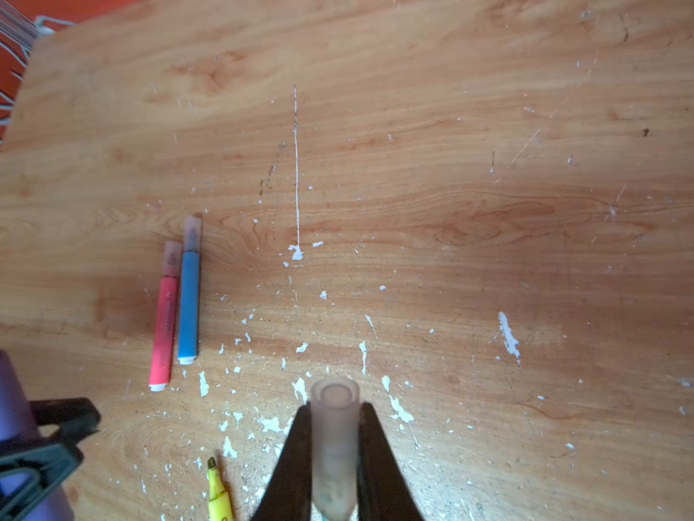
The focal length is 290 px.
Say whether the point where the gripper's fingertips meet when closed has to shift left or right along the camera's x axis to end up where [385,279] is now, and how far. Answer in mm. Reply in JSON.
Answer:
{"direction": "right", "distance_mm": 35}

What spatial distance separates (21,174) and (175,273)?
371 millimetres

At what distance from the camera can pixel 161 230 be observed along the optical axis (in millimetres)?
317

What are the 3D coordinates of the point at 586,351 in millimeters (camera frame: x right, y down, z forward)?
(152, 54, 193)

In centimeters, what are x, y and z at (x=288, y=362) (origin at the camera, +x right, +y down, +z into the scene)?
(-5.0, 8.0, 24.6)

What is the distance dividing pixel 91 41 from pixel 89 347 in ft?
1.499

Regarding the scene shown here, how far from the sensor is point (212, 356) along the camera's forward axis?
267mm

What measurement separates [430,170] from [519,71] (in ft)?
0.339

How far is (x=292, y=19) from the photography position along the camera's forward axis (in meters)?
0.324

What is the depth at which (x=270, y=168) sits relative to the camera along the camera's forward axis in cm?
29.1

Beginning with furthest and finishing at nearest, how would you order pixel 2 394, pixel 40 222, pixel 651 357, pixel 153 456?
pixel 40 222
pixel 153 456
pixel 651 357
pixel 2 394

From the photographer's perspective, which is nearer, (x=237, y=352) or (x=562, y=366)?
(x=562, y=366)

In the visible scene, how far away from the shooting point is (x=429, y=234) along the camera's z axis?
0.235m

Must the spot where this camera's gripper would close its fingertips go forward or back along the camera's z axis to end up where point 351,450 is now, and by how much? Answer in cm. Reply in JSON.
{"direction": "back", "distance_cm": 2.2}

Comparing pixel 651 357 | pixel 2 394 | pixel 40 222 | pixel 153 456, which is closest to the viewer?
pixel 2 394

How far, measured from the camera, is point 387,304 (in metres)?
0.233

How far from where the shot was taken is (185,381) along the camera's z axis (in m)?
0.270

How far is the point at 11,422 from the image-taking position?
0.374 ft

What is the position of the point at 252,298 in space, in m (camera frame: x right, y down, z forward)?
(-0.089, 0.033, 0.268)

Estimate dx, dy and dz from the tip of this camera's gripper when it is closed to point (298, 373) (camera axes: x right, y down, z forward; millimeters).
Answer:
(-36, 39, 147)

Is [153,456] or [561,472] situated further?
[153,456]

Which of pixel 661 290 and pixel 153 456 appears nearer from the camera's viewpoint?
pixel 661 290

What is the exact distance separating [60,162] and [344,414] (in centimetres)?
54.3

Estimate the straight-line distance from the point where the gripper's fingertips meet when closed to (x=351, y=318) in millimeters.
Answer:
144

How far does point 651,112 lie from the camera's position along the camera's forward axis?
0.686ft

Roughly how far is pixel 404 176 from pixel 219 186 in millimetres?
194

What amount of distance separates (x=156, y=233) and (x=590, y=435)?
40.5cm
